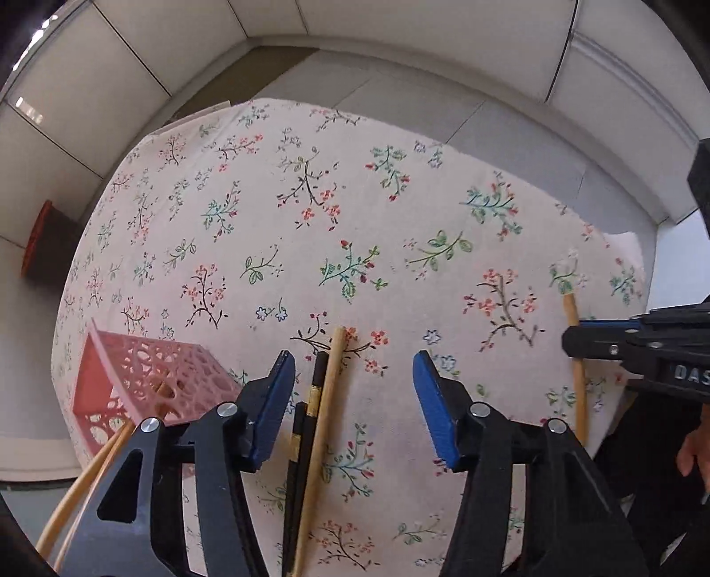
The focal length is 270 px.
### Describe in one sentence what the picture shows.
A black gripper with blue pads reaches over a table covered in a floral cloth, with several thin sticks and a pink perforated holder on it.

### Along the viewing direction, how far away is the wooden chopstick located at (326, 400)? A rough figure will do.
16 centimeters.

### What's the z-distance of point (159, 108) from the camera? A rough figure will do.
66 centimeters.

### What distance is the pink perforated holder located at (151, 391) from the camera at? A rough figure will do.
9 centimeters.

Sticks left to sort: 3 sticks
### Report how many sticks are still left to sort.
There are 3 sticks left to sort.

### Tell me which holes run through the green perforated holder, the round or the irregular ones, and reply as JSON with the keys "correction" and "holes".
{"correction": "The perforated holder is pink, not green.", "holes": "irregular"}

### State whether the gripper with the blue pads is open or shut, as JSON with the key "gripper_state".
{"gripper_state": "open"}

